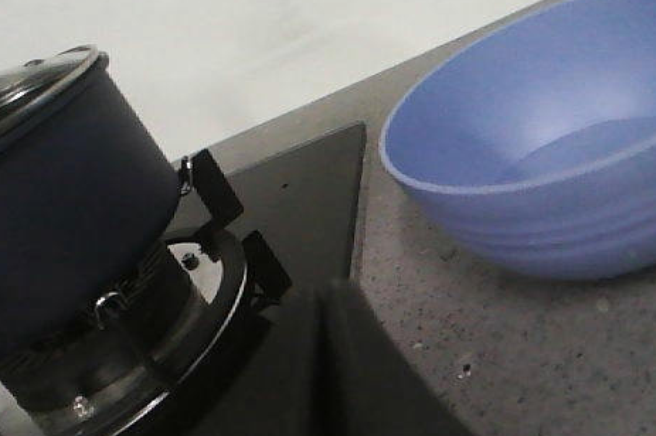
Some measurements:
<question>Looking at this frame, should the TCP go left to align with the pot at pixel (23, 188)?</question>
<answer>Yes</answer>
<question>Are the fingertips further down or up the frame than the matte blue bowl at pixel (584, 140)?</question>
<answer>The fingertips are further down in the frame.</answer>
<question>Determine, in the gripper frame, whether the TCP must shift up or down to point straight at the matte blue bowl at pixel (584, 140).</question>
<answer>It's down in the gripper's frame.</answer>
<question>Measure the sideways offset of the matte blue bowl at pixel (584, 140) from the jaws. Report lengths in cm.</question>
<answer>From here, 12.4 cm right.</answer>
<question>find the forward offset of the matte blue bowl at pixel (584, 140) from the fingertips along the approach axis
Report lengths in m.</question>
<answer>I'd say 0.212 m.</answer>
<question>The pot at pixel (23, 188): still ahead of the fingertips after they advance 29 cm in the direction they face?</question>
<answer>No</answer>
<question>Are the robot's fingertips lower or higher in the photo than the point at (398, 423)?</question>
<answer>In the photo, the robot's fingertips appear higher than the point at (398, 423).</answer>
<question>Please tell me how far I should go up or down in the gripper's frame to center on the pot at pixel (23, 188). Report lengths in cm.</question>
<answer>Move the gripper 4.7 cm down.</answer>
